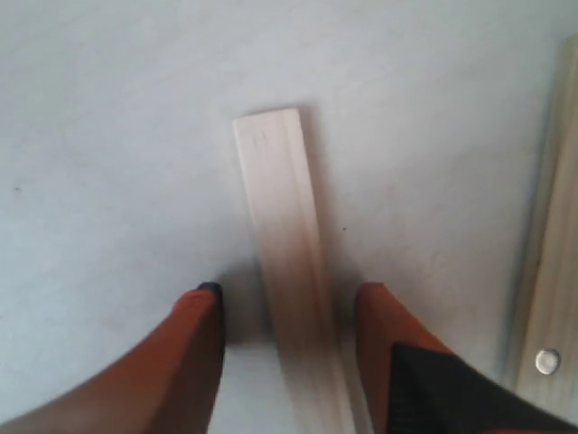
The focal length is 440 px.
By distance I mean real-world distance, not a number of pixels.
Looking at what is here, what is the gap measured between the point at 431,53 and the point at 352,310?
0.259 feet

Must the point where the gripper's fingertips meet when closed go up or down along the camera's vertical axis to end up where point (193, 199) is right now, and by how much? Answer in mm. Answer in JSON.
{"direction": "up", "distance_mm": 31}

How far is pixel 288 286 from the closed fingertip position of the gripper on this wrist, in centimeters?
0.9

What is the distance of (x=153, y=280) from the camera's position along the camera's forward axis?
0.419 ft

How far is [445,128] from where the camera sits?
0.132 meters

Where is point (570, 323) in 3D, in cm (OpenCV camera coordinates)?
(8.8, 3.9, 14.1)

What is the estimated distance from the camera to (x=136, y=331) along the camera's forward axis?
0.128 metres

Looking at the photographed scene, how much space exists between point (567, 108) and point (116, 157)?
131 mm

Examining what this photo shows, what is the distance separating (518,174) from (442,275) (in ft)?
0.124

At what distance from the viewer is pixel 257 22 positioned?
124mm

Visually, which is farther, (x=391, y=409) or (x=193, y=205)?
(x=193, y=205)

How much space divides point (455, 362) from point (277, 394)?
70 mm

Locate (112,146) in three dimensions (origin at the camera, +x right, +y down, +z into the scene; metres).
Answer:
(-0.048, -0.014, 0.123)

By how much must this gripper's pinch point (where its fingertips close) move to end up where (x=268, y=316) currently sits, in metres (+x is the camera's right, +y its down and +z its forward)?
(-0.007, 0.004, 0.012)

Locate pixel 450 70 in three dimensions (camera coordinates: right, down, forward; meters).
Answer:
(0.047, -0.037, 0.130)

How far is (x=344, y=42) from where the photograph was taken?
0.416 ft

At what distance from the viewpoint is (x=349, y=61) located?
12.7 centimetres

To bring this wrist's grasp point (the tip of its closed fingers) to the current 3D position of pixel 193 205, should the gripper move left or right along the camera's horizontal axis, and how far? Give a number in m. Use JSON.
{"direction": "left", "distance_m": 0.028}

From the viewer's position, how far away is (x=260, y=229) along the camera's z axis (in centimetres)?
12.6

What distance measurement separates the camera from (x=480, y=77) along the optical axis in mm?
132

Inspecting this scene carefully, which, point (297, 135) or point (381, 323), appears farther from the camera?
point (297, 135)

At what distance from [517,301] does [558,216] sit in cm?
2.9

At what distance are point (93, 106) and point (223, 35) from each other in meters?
0.040

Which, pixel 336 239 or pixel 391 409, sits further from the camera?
pixel 336 239

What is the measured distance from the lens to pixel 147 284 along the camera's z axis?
127 millimetres
